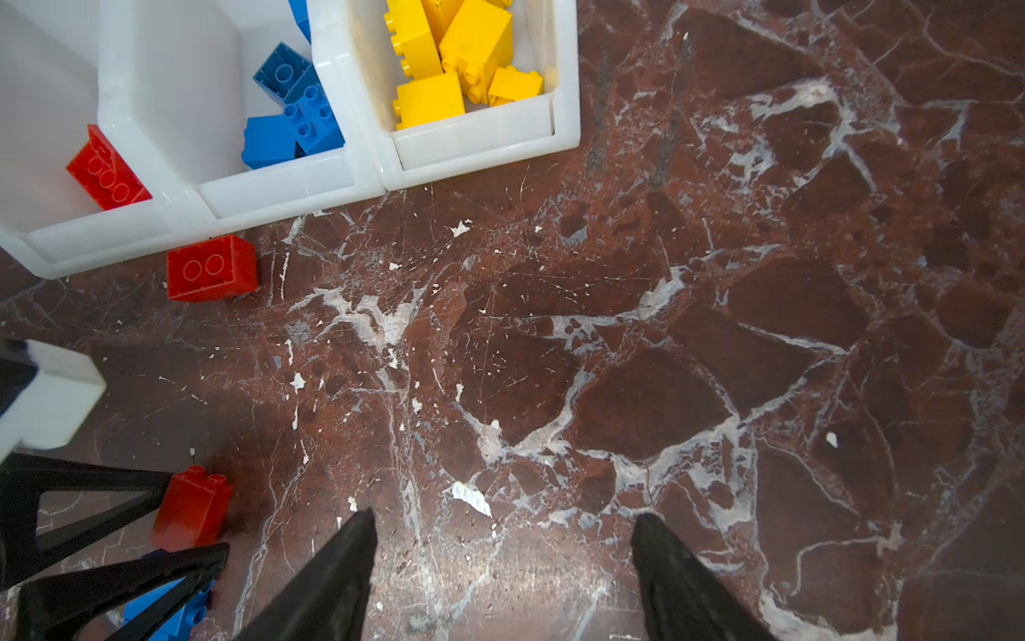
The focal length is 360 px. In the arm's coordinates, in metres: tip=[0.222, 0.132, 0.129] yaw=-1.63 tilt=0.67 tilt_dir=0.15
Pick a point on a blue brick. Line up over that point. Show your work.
Blue brick: pixel (286, 74)
Where the gripper would land: (529, 453)
Offset right in the picture ≈ -0.163 m
Offset up in the picture ≈ 0.239 m
Picture right, in the arm's axes = (cos(yaw), sin(yaw)) = (cos(-1.63), sin(-1.63)) = (-0.059, -0.998)
Picture up, in the arm's axes = (-sin(yaw), cos(yaw)) = (0.998, -0.059)
Move = offset right × picture right + offset up × picture up = -0.163 × (-0.059, -0.998) + 0.239 × (0.998, -0.059) = (0.248, 0.149) m
Goal = tip + move = (0.222, 0.132) + (0.248, 0.149) = (0.470, 0.281) m
Distance to move = √(0.248² + 0.149²) = 0.289 m
Already lined up (within 0.02 m)? 0.289 ≥ 0.02, so no
